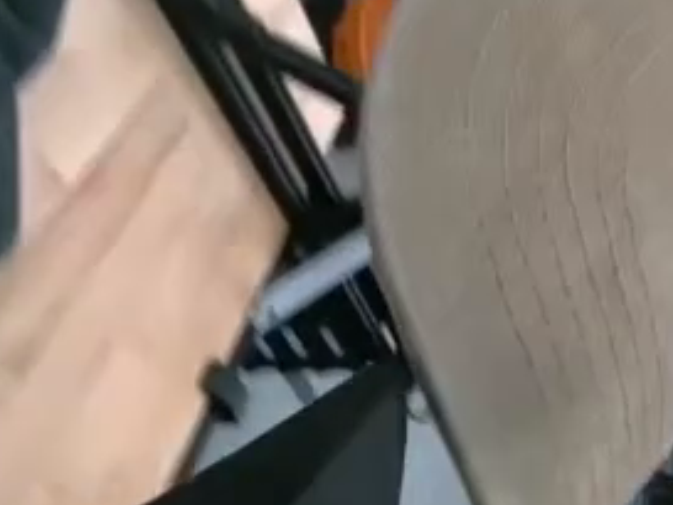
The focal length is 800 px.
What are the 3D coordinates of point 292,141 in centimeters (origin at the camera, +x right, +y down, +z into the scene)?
(-3.6, -10.0, 74.6)

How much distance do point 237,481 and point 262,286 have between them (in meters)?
0.655

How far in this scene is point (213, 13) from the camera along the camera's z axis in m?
0.628

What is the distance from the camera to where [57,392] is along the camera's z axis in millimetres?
527

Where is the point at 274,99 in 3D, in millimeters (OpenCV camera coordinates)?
(-49, -132, 722)

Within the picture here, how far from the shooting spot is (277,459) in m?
0.078

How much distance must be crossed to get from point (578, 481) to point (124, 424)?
18.06 inches

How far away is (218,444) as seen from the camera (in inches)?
26.03

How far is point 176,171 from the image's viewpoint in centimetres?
63.3

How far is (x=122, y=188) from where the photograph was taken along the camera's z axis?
1.918 ft

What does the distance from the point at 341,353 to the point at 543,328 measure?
0.733 meters

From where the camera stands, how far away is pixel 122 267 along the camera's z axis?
0.580 meters

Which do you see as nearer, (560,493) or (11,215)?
(560,493)

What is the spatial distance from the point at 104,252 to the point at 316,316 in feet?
1.017

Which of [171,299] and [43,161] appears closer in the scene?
[43,161]

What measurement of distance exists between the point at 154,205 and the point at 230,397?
0.164m

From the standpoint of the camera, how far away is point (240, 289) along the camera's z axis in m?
0.697

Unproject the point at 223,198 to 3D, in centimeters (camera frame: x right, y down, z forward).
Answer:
(-8.7, -4.4, 68.3)

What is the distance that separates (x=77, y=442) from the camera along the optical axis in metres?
0.538

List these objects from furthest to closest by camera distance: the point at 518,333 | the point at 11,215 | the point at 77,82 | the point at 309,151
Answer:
the point at 309,151
the point at 77,82
the point at 11,215
the point at 518,333

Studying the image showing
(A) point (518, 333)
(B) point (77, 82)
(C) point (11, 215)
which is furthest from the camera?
(B) point (77, 82)

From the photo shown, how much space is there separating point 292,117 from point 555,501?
0.615 m
